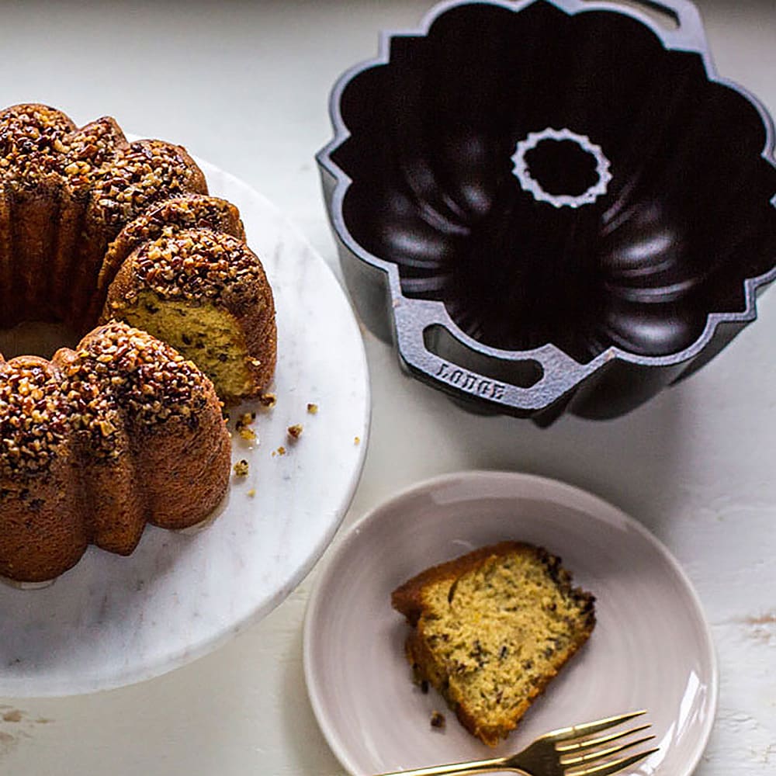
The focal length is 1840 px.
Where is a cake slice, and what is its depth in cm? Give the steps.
Position in the image: (493, 632)
Edges: (439, 691), (559, 559)
Span in the image = √((559 − 439)² + (691 − 559)²) = 178 px
Real span ≈ 9.5 cm
Distance = focal length × real span / span in the image = 1840 × 9.5 / 178 = 98.2 cm
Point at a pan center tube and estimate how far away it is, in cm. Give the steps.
Position in the image: (561, 168)
Edges: (514, 153), (608, 182)
Span in the image = √((608 − 514)² + (182 − 153)²) = 98 px
Real span ≈ 5.6 cm
Distance = focal length × real span / span in the image = 1840 × 5.6 / 98 = 105.1 cm
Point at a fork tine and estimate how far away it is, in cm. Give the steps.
Position in the image: (591, 726)
Edges: (543, 738), (646, 712)
Span in the image = √((646 − 543)² + (738 − 712)²) = 106 px
Real span ≈ 5.5 cm
Distance = focal length × real span / span in the image = 1840 × 5.5 / 106 = 95.5 cm
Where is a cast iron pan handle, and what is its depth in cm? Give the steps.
Position in the image: (472, 379)
Edges: (396, 335), (562, 396)
Span in the image = √((562 − 396)² + (396 − 335)²) = 177 px
Real span ≈ 9.1 cm
Distance = focal length × real span / span in the image = 1840 × 9.1 / 177 = 94.6 cm
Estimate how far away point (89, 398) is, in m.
0.852
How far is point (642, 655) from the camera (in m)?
1.004
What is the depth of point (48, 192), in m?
0.915
